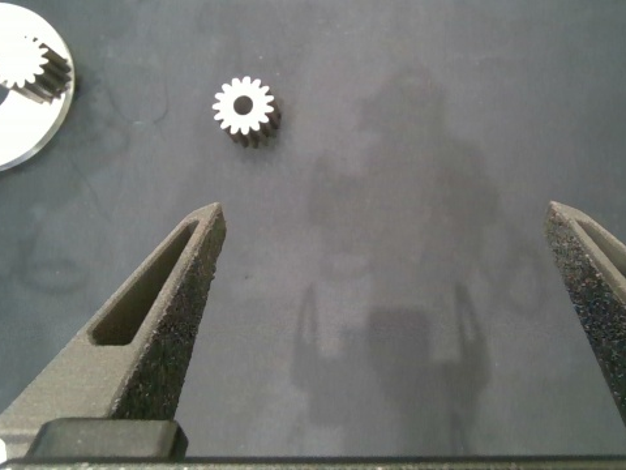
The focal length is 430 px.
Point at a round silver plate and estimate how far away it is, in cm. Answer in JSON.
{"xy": [13, 131], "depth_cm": 31.6}
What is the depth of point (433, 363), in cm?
28.1
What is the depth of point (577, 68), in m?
0.305
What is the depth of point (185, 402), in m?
0.287
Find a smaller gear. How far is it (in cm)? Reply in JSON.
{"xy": [248, 110], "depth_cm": 30.0}
